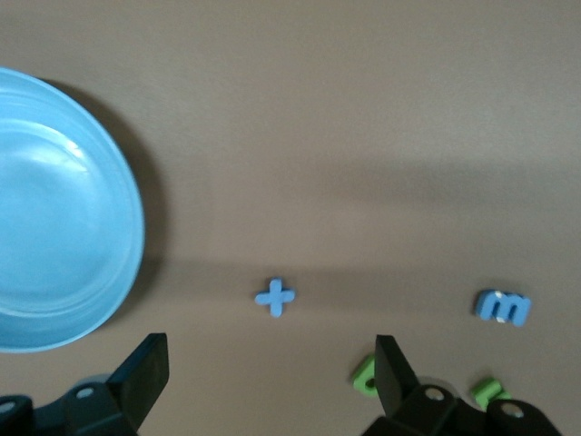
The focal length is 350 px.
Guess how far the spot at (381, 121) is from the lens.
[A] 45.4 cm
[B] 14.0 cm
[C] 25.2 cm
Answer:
[C] 25.2 cm
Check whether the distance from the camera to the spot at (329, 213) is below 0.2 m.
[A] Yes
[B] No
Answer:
[B] No
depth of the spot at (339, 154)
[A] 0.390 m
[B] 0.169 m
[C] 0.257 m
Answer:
[C] 0.257 m
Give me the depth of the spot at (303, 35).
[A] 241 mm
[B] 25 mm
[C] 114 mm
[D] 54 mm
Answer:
[A] 241 mm
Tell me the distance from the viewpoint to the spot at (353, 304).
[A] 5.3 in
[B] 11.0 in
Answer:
[B] 11.0 in
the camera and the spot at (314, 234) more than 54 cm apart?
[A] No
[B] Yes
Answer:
[A] No
